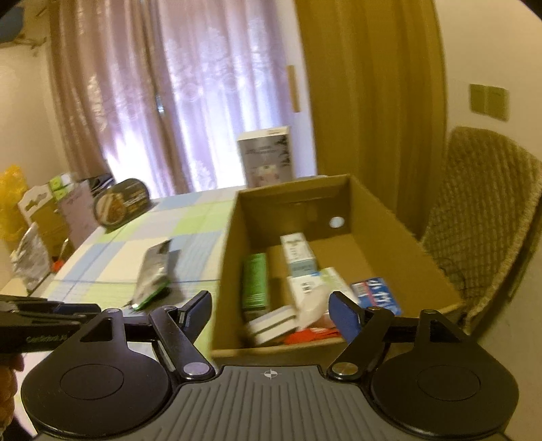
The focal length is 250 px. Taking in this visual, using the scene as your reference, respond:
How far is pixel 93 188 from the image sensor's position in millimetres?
1394

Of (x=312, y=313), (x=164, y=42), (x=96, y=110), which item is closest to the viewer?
(x=312, y=313)

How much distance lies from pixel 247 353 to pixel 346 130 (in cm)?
74.5

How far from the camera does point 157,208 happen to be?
2.622 ft

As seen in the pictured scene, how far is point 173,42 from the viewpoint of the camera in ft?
3.924

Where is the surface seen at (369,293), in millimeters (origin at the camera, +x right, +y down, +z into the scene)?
(137, 80, 321)

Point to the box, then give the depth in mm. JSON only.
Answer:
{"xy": [389, 217], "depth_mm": 299}

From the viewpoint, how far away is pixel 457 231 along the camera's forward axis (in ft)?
2.067

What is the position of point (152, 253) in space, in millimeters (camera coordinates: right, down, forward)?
(-222, 37, 447)

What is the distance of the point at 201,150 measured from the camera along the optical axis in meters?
1.607

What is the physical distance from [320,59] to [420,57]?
352 mm

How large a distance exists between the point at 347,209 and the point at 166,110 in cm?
144.3

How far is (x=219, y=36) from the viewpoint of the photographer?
119.8 centimetres

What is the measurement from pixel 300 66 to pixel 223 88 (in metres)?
0.875

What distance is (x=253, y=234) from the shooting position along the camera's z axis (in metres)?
0.498

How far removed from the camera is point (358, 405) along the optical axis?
44 mm

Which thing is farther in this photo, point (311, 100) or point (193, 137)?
point (193, 137)

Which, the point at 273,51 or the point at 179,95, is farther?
the point at 179,95
